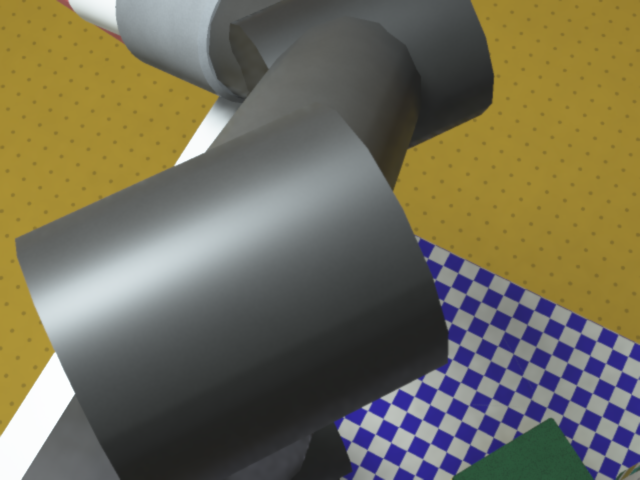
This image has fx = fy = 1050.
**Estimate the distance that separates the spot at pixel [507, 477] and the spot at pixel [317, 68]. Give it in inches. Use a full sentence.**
A string stretched from the spot at pixel [507, 477] to the spot at pixel [317, 68] would measure 18.9 in.

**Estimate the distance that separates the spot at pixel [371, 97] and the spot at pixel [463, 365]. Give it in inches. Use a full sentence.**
A string stretched from the spot at pixel [371, 97] to the spot at pixel [463, 365] would measure 19.5 in.

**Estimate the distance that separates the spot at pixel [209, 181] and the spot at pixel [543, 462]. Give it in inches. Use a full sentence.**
A string stretched from the spot at pixel [209, 181] to the spot at pixel [543, 462] would measure 22.5 in.

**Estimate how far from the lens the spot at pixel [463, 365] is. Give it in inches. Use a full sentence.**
The estimated depth of the spot at pixel [463, 365] from the camera is 33.1 in.

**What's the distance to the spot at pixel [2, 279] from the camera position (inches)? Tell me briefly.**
The depth of the spot at pixel [2, 279] is 62.8 in.

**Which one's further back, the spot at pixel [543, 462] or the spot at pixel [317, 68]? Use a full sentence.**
Comparing how far the spot at pixel [543, 462] and the spot at pixel [317, 68] are from the camera, the farther is the spot at pixel [543, 462].

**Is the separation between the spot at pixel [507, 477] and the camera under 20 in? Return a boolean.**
False

